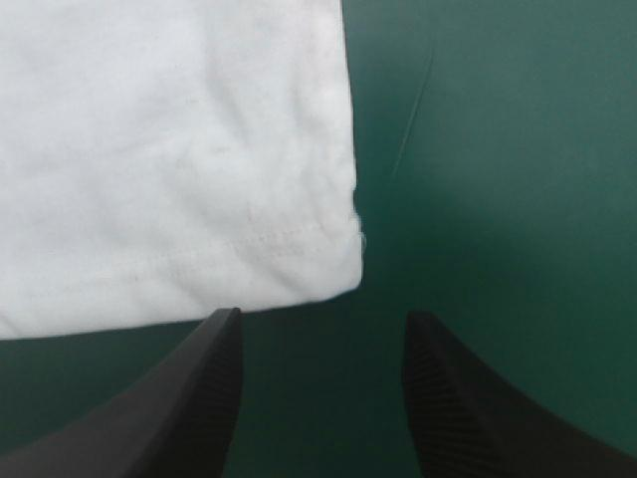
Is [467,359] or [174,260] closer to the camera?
[467,359]

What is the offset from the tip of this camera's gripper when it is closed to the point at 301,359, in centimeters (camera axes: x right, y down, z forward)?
(-0.7, 1.6, 4.3)

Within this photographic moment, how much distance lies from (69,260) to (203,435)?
0.094 metres

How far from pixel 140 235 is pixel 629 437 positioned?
0.559 ft

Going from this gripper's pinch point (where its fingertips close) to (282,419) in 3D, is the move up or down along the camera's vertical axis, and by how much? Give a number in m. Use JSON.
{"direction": "down", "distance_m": 0.038}

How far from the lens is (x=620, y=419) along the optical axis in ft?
0.524

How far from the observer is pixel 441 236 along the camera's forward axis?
153 millimetres

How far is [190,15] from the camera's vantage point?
143 millimetres

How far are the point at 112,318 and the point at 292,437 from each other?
2.89 inches

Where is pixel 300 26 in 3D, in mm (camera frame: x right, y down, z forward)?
(-5, -54, 142)

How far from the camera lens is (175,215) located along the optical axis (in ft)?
0.506

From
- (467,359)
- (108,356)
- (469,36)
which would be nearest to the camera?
(467,359)

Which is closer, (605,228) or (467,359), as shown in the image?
(467,359)

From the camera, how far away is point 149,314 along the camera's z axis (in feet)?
0.534

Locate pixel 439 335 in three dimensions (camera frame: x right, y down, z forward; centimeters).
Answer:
(2.6, 2.5, 10.4)

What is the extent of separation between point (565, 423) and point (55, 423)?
6.84 inches

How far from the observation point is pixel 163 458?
0.217ft

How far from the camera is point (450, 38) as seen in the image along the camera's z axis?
0.140 m

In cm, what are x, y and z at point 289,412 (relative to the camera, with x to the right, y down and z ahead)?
(-1.0, 6.8, 17.0)

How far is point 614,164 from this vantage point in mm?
143

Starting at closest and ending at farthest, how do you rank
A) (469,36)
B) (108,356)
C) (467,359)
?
(467,359) < (469,36) < (108,356)

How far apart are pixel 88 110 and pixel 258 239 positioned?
0.210 ft

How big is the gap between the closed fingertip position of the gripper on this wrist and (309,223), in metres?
0.042

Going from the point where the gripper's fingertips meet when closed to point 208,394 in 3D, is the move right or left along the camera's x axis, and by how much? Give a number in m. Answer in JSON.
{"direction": "left", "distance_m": 0.022}

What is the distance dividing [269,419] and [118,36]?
0.132 meters

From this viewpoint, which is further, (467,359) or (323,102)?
(323,102)

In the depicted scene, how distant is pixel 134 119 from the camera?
0.149m
